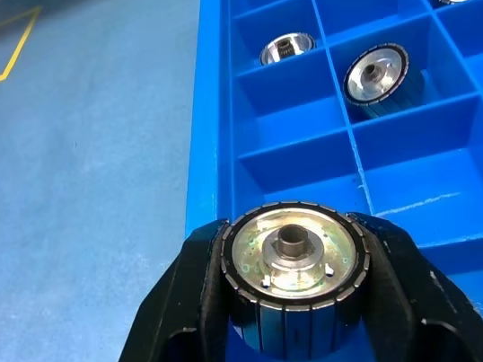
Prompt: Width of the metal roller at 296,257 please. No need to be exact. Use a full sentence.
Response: To grasp the metal roller at 296,257, the gripper must open about 3cm.

